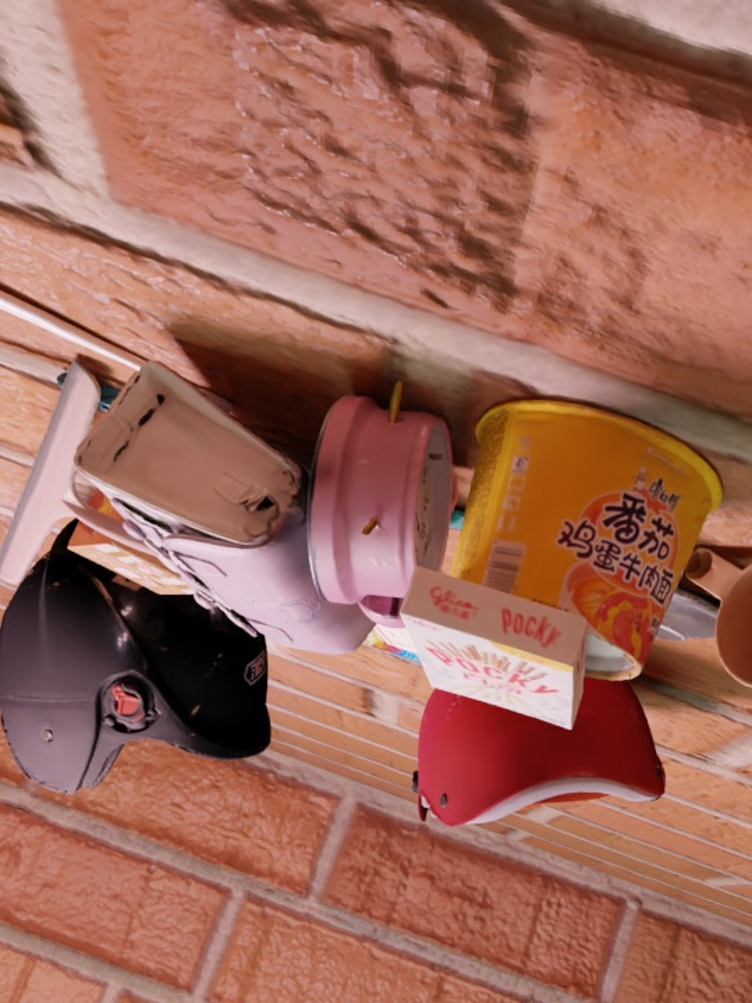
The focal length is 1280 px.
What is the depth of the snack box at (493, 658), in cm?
65.2
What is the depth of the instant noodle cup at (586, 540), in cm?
68.0
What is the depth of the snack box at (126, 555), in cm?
105.0
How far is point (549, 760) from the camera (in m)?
1.02
